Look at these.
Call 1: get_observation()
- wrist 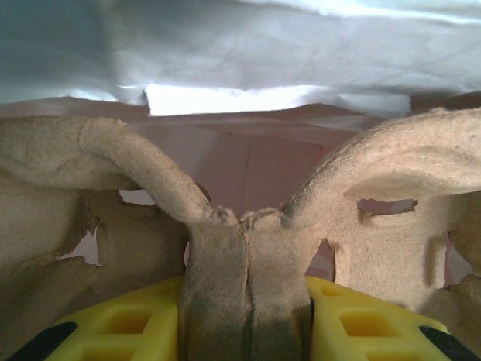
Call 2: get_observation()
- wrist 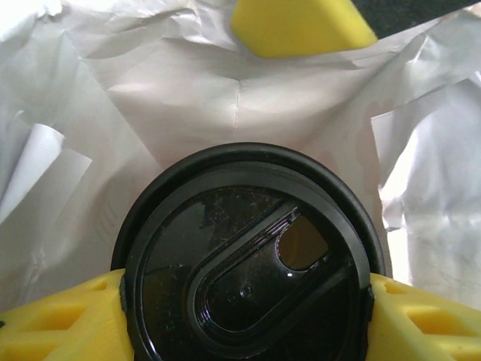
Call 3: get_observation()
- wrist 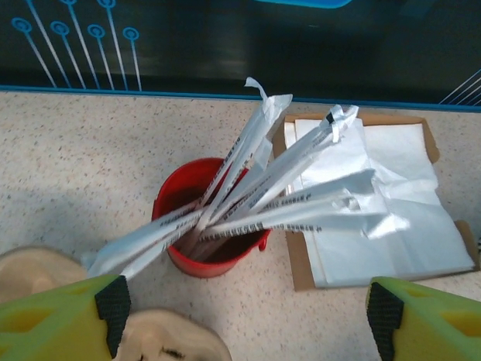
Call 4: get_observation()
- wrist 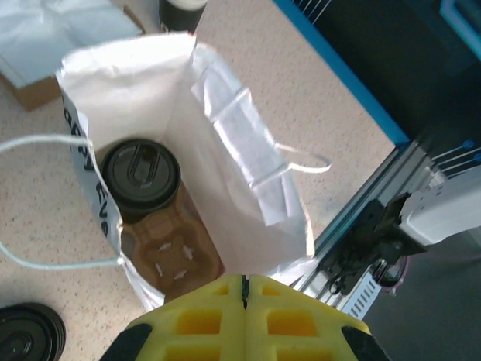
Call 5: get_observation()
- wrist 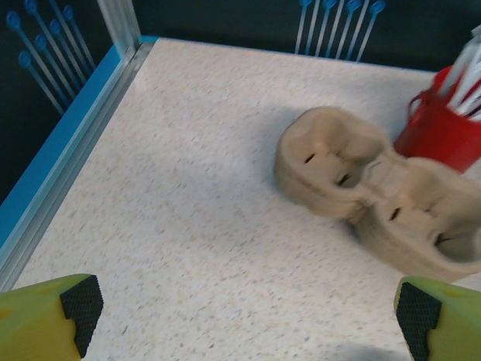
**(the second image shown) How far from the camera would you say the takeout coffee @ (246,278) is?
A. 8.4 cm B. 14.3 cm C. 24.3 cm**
A

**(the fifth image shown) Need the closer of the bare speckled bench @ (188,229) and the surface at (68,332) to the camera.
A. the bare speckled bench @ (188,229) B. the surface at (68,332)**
B

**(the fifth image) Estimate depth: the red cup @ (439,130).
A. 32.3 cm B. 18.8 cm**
A

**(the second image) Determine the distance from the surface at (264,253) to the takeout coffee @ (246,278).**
0.8 cm

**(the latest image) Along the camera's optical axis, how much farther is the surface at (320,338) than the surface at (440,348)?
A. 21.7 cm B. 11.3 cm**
A

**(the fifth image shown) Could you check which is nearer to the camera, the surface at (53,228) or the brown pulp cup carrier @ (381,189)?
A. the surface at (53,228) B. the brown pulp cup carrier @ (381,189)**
B

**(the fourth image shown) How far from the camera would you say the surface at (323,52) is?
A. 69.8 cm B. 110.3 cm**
A

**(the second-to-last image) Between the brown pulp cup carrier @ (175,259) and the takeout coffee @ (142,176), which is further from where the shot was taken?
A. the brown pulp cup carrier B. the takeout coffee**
A

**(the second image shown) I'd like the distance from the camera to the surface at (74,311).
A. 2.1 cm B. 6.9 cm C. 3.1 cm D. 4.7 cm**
B

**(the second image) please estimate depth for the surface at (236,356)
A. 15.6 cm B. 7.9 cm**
B

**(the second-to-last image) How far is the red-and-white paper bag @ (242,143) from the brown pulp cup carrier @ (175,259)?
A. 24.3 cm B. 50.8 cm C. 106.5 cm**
A

